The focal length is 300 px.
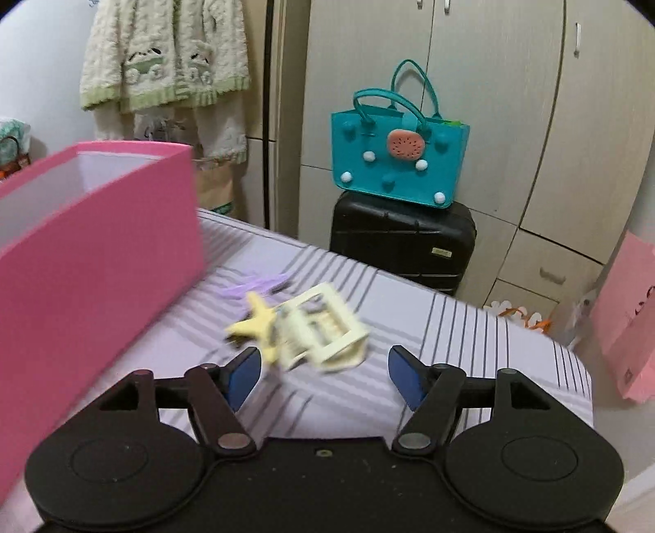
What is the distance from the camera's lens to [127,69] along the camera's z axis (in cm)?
58.3

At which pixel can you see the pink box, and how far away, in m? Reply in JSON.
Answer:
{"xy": [102, 246], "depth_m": 0.143}

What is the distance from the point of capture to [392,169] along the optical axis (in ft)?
2.202

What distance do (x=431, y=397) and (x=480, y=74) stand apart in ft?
2.786

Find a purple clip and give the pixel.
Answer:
[262, 284]

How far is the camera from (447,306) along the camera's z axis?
0.247m

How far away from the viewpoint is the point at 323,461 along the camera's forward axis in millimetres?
52

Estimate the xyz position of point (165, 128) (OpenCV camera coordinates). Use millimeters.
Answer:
(-768, -756, 1207)

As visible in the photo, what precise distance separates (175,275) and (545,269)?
996mm

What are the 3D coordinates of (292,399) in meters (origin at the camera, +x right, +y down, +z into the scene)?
(-0.018, 0.069, 0.173)

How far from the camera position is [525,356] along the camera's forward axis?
8.14 inches

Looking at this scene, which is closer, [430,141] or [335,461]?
[335,461]

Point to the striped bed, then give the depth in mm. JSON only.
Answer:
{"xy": [471, 340], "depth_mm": 219}

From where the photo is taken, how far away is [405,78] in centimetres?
66.9

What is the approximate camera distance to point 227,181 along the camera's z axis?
109.6cm

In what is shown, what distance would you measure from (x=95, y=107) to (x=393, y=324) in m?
0.975

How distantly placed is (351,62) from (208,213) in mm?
688

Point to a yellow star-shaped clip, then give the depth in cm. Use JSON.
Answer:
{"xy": [256, 322], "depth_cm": 19.9}

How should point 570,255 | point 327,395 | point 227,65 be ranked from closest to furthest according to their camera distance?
point 327,395 → point 570,255 → point 227,65

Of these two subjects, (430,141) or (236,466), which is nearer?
(236,466)

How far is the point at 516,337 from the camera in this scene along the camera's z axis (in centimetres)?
22.2
